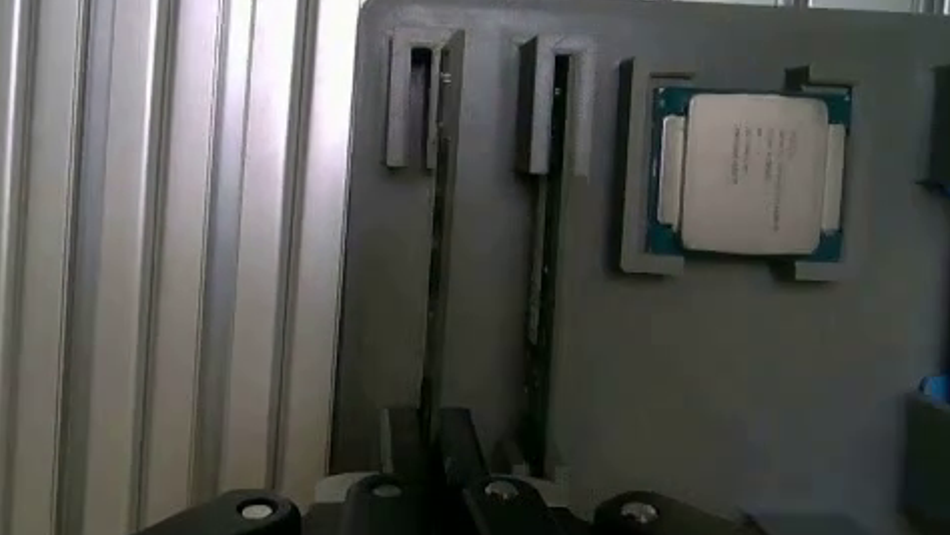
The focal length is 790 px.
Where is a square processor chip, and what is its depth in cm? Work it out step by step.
Location: (748, 165)
Edges: (654, 169), (842, 176)
Size in the image = √((842 − 654)² + (176 − 169)²) = 188 px
Physical size ≈ 5.1 cm
Distance from the camera = focal length × physical size / size in the image = 790 × 5.1 / 188 = 21.4 cm
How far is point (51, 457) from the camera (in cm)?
22.9
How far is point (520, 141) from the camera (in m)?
0.214
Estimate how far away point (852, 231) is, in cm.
21.2
